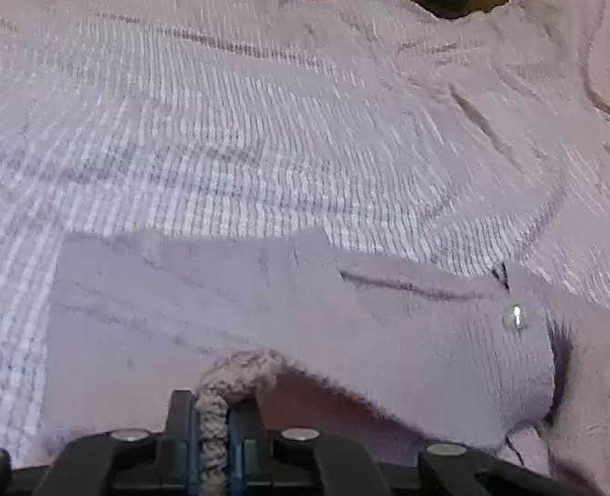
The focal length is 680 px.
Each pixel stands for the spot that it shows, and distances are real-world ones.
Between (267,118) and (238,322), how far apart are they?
36.8 cm

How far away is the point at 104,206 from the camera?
0.442 metres

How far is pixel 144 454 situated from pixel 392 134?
0.686 meters

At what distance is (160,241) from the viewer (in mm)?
410

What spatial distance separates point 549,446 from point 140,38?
77.4cm

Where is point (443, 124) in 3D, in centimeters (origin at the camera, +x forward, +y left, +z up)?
(84.4, -18.0, 15.6)

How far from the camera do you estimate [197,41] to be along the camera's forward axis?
0.947 meters

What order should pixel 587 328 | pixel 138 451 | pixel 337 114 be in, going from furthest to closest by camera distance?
1. pixel 337 114
2. pixel 587 328
3. pixel 138 451

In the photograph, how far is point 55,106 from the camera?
565mm

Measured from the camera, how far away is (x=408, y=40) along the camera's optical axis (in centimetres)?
131.8

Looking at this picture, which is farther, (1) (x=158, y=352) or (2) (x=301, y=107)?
(2) (x=301, y=107)

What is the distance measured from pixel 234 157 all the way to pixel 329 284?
182 millimetres

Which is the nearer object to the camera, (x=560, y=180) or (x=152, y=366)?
(x=152, y=366)

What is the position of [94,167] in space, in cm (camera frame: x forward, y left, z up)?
(48.0, 15.5, 6.0)

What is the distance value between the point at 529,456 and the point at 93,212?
12.13 inches

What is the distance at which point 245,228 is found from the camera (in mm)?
470

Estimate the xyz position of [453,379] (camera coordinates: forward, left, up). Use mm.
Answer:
(296, -68, -59)

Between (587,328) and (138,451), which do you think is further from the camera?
(587,328)

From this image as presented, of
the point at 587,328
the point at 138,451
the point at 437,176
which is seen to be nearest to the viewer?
the point at 138,451

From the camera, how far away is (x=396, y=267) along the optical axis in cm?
47.8

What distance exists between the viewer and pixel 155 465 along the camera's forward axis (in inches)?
3.86

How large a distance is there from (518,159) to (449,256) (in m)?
0.313

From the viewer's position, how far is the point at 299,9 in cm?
138.5
